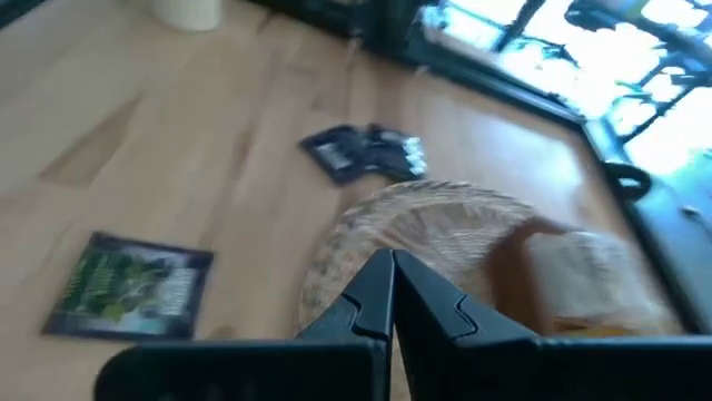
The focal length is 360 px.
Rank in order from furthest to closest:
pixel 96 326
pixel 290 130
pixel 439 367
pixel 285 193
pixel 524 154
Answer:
pixel 524 154 → pixel 290 130 → pixel 285 193 → pixel 96 326 → pixel 439 367

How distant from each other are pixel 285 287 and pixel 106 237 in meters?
0.12

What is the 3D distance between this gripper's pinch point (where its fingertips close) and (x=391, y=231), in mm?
219

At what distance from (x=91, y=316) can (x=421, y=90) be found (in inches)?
17.68

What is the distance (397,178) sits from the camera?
38.0 centimetres

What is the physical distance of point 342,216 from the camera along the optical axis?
31.6cm

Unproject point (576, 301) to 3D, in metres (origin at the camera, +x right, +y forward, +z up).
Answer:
(0.161, 0.269, -0.074)

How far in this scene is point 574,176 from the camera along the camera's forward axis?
0.53 meters

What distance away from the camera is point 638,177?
0.54 meters

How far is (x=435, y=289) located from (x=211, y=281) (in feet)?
0.69

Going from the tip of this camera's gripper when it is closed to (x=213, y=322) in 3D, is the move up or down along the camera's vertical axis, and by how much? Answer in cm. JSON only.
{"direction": "down", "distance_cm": 5.9}

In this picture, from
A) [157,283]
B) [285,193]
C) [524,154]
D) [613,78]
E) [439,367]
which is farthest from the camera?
[613,78]

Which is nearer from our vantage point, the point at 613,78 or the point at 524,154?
the point at 524,154

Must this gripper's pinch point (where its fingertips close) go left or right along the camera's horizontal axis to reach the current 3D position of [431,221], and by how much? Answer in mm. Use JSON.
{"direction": "right", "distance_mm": 57}

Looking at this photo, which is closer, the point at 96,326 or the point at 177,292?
the point at 96,326

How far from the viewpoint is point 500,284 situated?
0.32m

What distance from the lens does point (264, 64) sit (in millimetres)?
417

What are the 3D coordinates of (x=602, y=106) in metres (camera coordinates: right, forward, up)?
(2.061, 3.073, 0.822)

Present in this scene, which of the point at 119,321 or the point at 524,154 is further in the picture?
the point at 524,154

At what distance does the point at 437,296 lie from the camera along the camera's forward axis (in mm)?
73

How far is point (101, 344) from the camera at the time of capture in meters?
0.20

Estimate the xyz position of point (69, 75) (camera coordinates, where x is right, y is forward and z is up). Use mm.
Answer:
(-251, 306, 109)

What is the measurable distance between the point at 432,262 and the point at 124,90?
314mm

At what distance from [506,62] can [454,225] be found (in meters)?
0.44

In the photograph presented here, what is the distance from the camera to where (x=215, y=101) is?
1.154ft

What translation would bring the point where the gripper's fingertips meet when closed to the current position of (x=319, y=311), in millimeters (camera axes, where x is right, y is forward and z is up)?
(-41, 148, -59)

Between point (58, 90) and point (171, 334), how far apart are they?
23.1 cm
